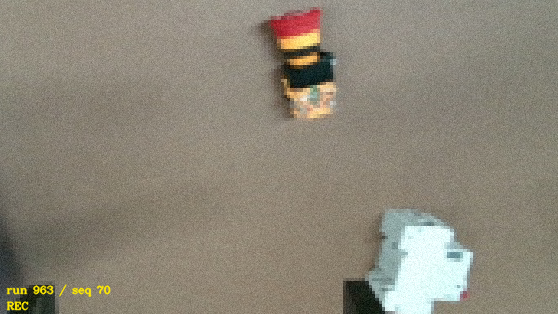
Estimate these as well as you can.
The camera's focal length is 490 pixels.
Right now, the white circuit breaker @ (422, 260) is 0.282 meters from the gripper tips.
